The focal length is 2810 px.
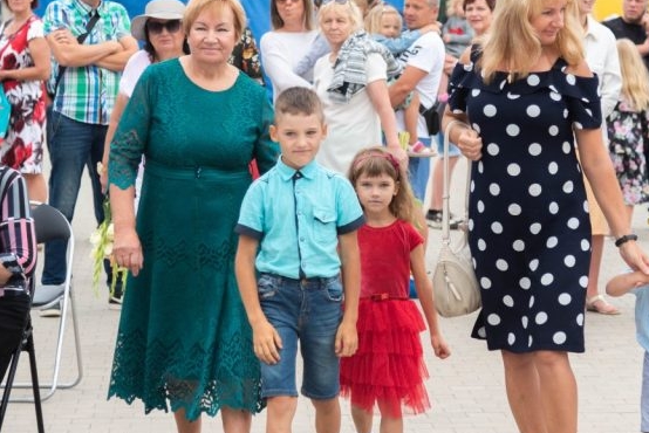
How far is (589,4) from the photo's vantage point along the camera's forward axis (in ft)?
50.5

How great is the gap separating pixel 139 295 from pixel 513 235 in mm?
1362

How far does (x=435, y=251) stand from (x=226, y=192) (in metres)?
10.2

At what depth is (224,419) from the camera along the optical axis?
30.8 ft

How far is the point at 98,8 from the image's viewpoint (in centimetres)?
1599

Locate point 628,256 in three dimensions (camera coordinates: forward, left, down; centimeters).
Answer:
(886, -96, 13)

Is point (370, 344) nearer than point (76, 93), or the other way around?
point (370, 344)

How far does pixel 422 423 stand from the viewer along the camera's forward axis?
11.2 m

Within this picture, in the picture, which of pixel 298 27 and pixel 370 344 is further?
pixel 298 27

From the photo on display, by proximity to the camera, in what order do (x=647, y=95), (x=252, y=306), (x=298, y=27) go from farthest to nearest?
(x=647, y=95) → (x=298, y=27) → (x=252, y=306)

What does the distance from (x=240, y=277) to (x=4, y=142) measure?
7.53 metres

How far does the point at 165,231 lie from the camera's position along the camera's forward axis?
936 centimetres

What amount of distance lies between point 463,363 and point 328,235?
441 centimetres

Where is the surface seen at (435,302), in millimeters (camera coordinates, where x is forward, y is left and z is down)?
(9102, -359, 280)

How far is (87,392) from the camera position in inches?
485

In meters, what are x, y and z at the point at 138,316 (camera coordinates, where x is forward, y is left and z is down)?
(9.54, 0.63, 0.34)

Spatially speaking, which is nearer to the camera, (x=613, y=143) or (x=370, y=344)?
(x=370, y=344)

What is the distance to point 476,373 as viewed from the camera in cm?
1284

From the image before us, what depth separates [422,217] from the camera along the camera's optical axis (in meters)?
10.4

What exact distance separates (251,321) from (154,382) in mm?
804

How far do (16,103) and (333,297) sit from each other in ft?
24.3

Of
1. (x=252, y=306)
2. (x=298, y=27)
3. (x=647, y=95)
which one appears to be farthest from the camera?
(x=647, y=95)

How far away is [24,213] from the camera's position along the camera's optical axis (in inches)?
399
